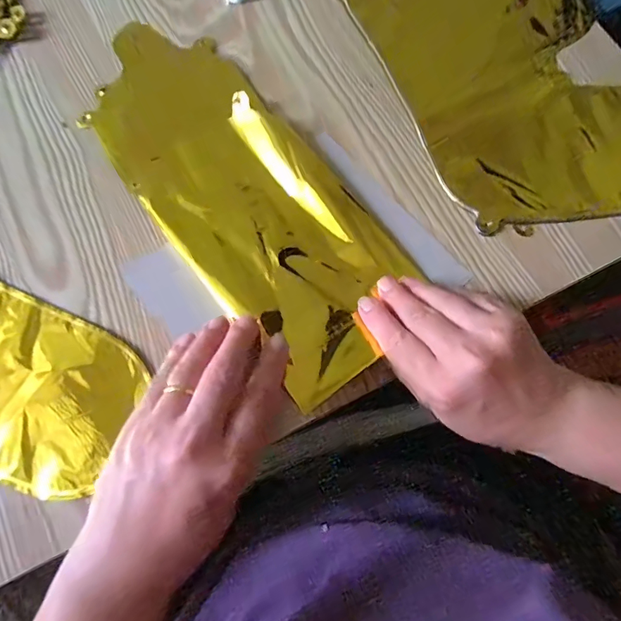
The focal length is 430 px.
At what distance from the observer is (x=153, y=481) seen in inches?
7.74

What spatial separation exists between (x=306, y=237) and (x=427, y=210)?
97 millimetres

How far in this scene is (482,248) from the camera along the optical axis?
319 millimetres

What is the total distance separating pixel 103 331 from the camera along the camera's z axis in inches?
11.57

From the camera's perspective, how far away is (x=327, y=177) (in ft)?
1.076

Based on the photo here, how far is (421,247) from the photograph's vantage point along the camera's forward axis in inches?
12.47

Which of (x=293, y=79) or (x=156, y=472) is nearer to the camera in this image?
(x=156, y=472)

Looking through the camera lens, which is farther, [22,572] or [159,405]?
[22,572]

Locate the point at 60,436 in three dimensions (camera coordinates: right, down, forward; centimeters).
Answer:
(-15.9, 8.0, 27.2)

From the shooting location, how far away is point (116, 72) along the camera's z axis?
0.355 meters

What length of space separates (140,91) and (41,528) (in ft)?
1.065

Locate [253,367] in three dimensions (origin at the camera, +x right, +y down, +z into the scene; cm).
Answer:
(-3.1, 3.1, 23.4)

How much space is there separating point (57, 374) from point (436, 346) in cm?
24.4

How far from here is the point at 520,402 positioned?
0.231m

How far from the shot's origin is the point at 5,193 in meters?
0.323

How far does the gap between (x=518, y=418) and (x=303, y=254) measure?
17.0 cm

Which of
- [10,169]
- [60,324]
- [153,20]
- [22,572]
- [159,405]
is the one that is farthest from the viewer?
[153,20]

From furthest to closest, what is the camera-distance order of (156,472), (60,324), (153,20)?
(153,20), (60,324), (156,472)

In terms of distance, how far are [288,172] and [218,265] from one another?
0.299ft

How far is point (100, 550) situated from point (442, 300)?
0.221 m

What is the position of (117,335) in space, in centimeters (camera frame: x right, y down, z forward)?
(-13.2, 1.7, 29.3)

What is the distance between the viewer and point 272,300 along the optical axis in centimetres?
28.5

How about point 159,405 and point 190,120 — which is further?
point 190,120
